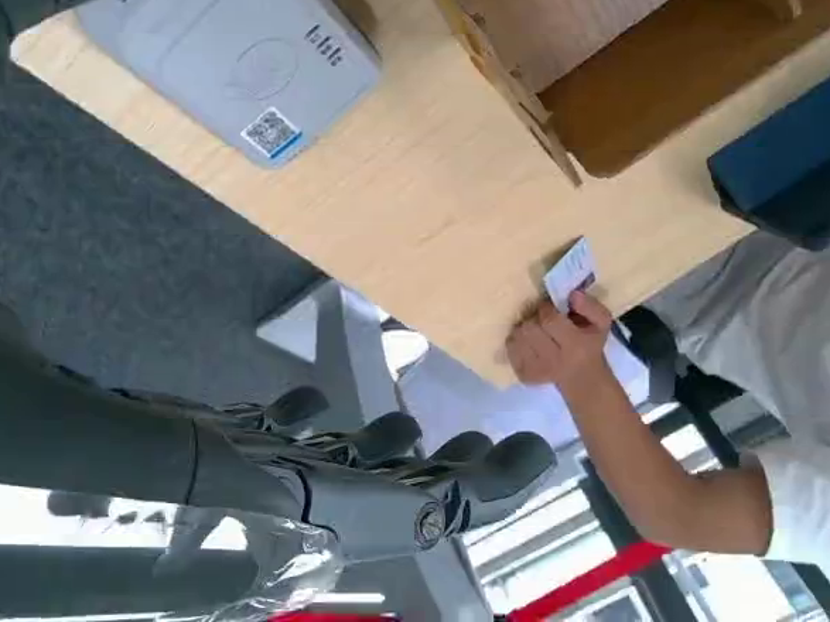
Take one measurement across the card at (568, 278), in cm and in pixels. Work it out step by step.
Physical size ≈ 5.8 cm
Endpoints: (550, 300), (591, 252)
Apparent size = √((591 − 550)² + (300 − 252)²) = 63 px
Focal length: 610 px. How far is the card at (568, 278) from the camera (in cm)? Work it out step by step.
Depth = focal length × physical size ÷ apparent size = 610 × 5.8 ÷ 63 = 56.2 cm
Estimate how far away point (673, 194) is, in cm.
53.6
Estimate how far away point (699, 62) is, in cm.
24.8
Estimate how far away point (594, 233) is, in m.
0.54
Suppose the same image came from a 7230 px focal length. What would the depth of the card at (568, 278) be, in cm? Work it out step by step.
Depth = focal length × physical size ÷ apparent size = 7230 × 5.8 ÷ 63 = 665.6 cm
